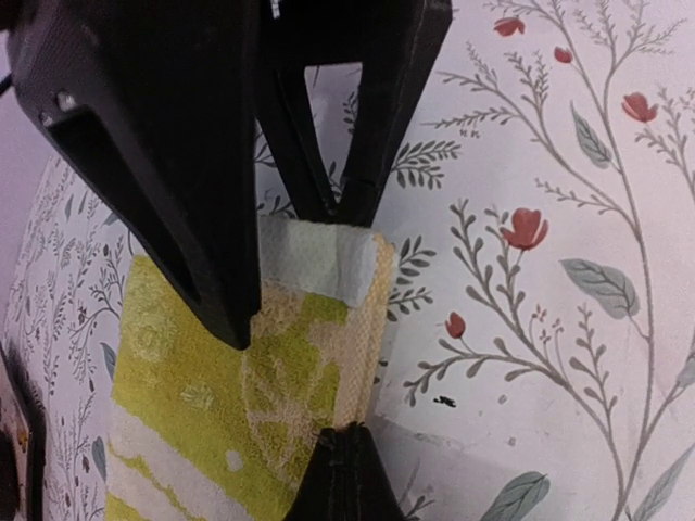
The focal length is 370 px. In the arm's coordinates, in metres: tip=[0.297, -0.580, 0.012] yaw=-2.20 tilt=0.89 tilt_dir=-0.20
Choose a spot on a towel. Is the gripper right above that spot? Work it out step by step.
Towel: at (215, 423)
Where the gripper would land: (353, 439)
Offset right in the image ~ -0.047 m
Offset up in the image ~ 0.002 m
Image right, in the arm's axes = (cos(yaw), sin(yaw)) = (cos(-2.20), sin(-2.20)) = (-0.589, -0.808)
Image up, in the arm's axes = (-sin(yaw), cos(yaw)) = (0.808, -0.589)
Move = offset right * image right + offset up * image up = -0.047 * (-0.589, -0.808) + 0.002 * (0.808, -0.589) = (0.029, 0.037) m
Target = tip + move = (0.297, -0.580) + (0.029, 0.037) = (0.326, -0.543) m
Distance to move = sqrt(0.029**2 + 0.037**2) = 0.047 m
Lined up (within 0.02 m)? 0.047 >= 0.02, so no
